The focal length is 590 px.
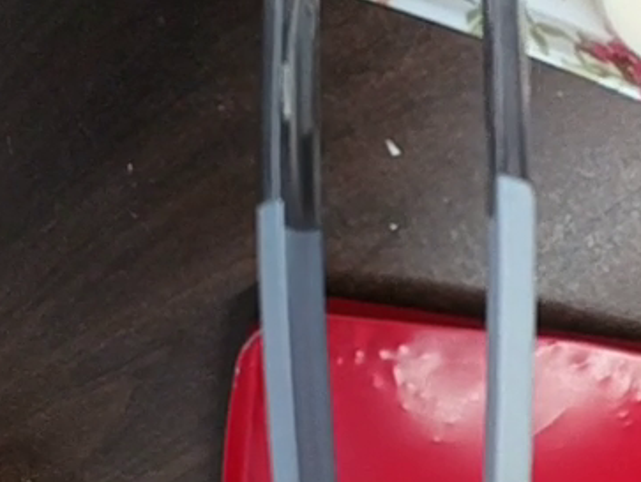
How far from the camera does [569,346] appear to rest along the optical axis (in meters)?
0.159

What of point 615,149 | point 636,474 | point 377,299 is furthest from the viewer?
point 636,474

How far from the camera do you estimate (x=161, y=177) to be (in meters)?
0.159

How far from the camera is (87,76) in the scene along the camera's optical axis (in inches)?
5.87

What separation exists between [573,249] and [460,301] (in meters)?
0.036

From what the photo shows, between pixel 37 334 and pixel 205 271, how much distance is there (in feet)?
0.224

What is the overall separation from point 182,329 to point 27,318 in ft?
0.185

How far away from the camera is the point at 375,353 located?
0.174m

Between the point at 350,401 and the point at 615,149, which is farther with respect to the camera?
the point at 350,401

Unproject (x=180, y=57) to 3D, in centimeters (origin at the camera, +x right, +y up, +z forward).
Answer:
(-3.6, 4.6, 14.5)

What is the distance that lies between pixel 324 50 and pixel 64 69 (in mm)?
71

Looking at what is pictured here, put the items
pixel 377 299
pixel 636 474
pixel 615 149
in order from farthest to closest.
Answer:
pixel 636 474 > pixel 377 299 > pixel 615 149

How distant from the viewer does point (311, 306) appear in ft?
0.210

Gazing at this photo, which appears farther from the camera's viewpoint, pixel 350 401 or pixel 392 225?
pixel 350 401

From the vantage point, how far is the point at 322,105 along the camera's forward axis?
0.484 ft

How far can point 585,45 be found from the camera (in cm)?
12.5

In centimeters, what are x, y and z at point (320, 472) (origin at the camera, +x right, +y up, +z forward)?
(0.0, -2.5, 6.2)

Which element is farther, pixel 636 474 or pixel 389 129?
pixel 636 474

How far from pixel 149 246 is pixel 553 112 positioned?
11.7 centimetres

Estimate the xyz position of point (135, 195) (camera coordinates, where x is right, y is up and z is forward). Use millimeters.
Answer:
(-52, 13, 162)

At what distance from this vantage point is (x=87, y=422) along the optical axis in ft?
0.653

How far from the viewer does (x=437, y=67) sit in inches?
5.54

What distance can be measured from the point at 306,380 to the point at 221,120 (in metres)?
0.103
